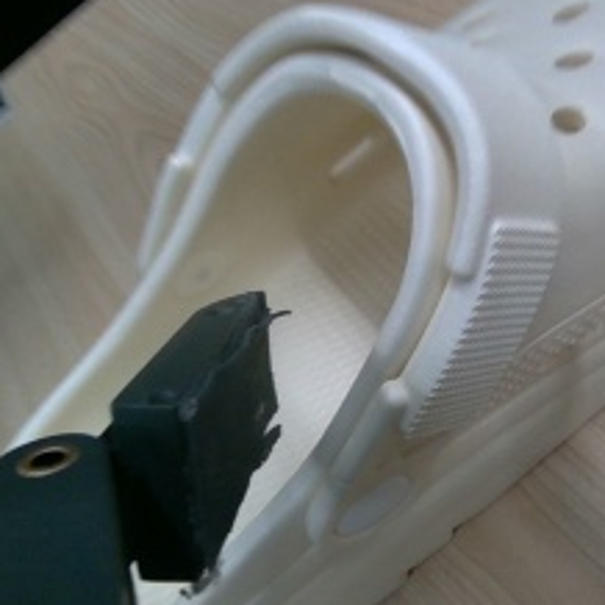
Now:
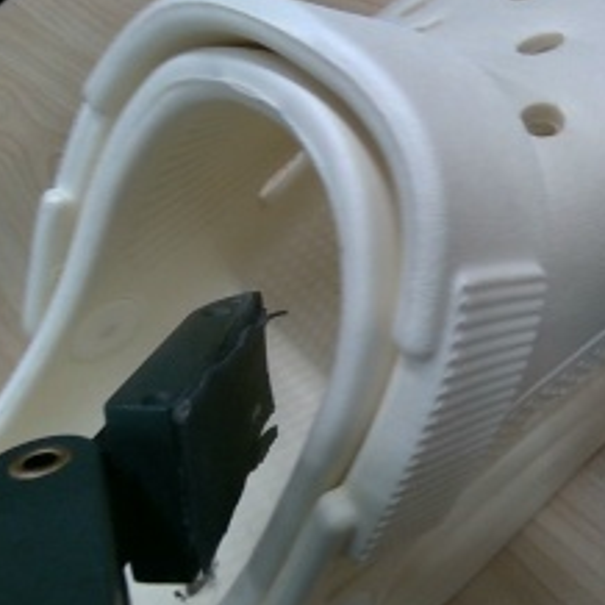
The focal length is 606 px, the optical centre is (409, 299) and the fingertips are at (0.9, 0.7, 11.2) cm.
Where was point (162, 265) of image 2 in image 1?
[247, 225]
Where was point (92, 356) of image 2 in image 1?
[188, 295]
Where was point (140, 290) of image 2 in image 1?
[230, 244]
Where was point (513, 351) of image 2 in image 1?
[531, 287]
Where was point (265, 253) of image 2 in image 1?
[329, 223]
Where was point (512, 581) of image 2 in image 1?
[525, 514]
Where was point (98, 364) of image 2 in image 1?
[189, 305]
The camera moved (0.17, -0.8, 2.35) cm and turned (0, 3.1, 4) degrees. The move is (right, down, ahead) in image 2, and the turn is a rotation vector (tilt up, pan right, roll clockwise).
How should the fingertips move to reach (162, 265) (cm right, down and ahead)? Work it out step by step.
Match in image 1: (247, 225)
Lens distortion: small
With the camera's turn undone = (247, 225) rotated by (0, -3.1, -4) degrees = (206, 237)
Parallax in x = 206 - 162 = 44 px
Pixels from centre = 206 - 409 = -203 px
Depth = (focal length * move right - pixels from centre * move ahead) / parallax = (606 * 0.17 - (-203) * 2.35) / 44 = (103.02 - (-477.05)) / 44 = 580.07 / 44 = 13.2 cm
Right of the camera = (x - centre x) * depth / focal length = (162 - 409) * 13.2 / 606 = -5.4 cm
Down from the camera = (y - centre y) * depth / focal length = (265 - 299) * 13.2 / 606 = -0.7 cm
From the fingertips = (right, down, depth) - fingertips = (-5.4, -0.7, 13.2) - (0.9, 0.7, 11.2) = (-6.3, -1.4, 2.0) cm
Would closing now pinch that exact spot? no
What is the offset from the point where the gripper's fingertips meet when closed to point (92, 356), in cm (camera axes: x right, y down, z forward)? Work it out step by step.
Match in image 1: (188, 295)
Lens distortion: small
With the camera's turn undone = (188, 295) rotated by (0, -3.1, -4) degrees = (150, 312)
Parallax in x = 150 - 92 = 58 px
Pixels from centre = 150 - 409 = -259 px
Depth = (focal length * move right - pixels from centre * move ahead) / parallax = (606 * 0.17 - (-259) * 2.35) / 58 = (103.02 - (-608.65)) / 58 = 711.67 / 58 = 12.3 cm
Right of the camera = (x - centre x) * depth / focal length = (92 - 409) * 12.3 / 606 = -6.4 cm
Down from the camera = (y - centre y) * depth / focal length = (356 - 299) * 12.3 / 606 = 1.2 cm
From the fingertips = (right, down, depth) - fingertips = (-6.4, 1.2, 12.3) - (0.9, 0.7, 11.2) = (-7.3, 0.5, 1.1) cm
Would closing now pinch that exact spot? no
